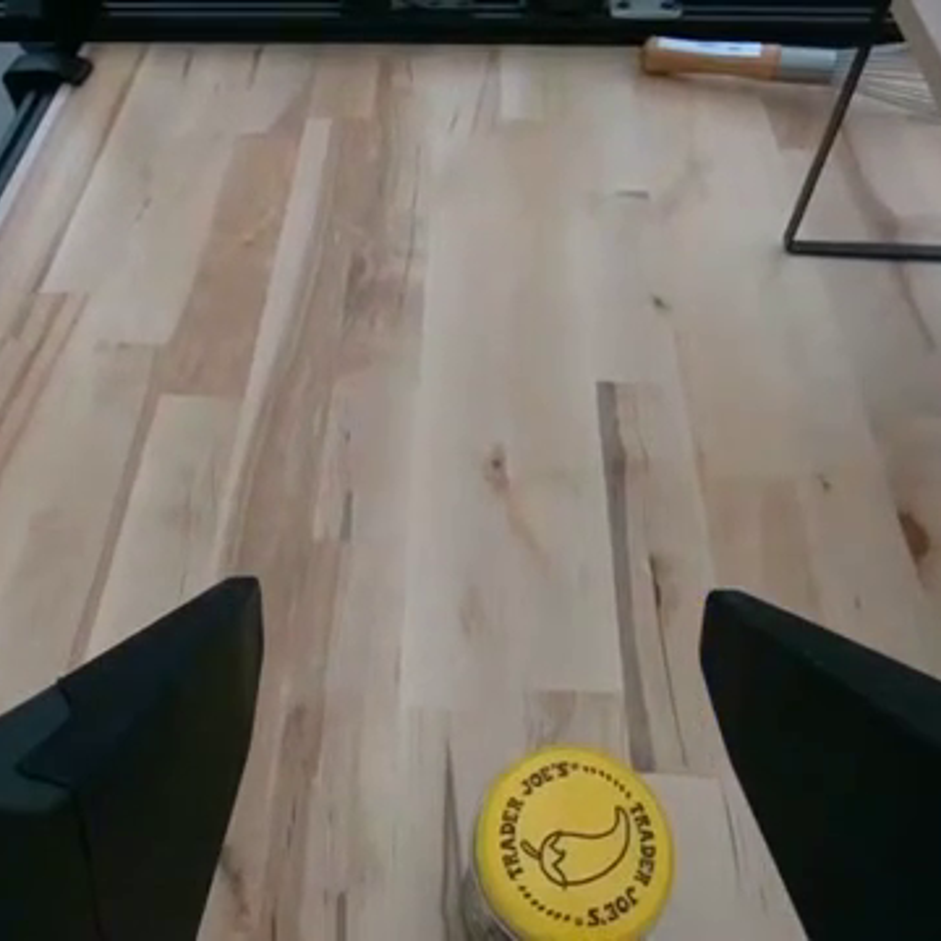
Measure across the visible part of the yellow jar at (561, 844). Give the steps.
Physical span ≈ 4.8 cm
Edges: (474, 844), (670, 844)
Span in the image = 670 - 474 = 196 px
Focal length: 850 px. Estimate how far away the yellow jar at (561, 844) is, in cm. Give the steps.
Depth = focal length × physical span / span in the image = 850 × 4.8 / 196 = 20.8 cm
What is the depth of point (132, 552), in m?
0.381
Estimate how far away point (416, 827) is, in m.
0.311
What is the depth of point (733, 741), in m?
0.098
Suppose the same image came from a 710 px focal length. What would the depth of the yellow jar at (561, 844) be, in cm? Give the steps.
Depth = focal length × physical span / span in the image = 710 × 4.8 / 196 = 17.4 cm
